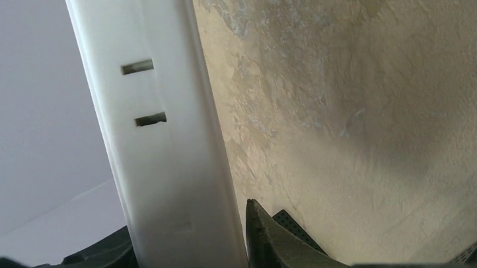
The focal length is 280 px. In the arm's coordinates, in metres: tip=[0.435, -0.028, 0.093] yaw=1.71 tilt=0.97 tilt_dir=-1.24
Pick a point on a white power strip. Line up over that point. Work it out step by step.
White power strip: pixel (135, 28)
Spot straight below the gripper: (316, 135)
Gap right in the image ≈ -0.008 m
Gap up in the image ≈ 0.099 m
Image right, in the arm's axes = (cos(yaw), sin(yaw)) = (cos(1.71), sin(1.71)) = (-0.139, 0.990)
Image up, in the arm's axes = (-sin(yaw), cos(yaw)) = (-0.990, -0.139)
Move = gap right * image right + gap up * image up = -0.008 * (-0.139, 0.990) + 0.099 * (-0.990, -0.139) = (-0.097, -0.022) m
New position = tip + move = (0.435, -0.028) + (-0.097, -0.022) = (0.338, -0.050) m
Length of the move = sqrt((-0.097)^2 + (-0.022)^2) = 0.099 m
Already lined up (within 0.02 m)? 0.099 >= 0.02, so no
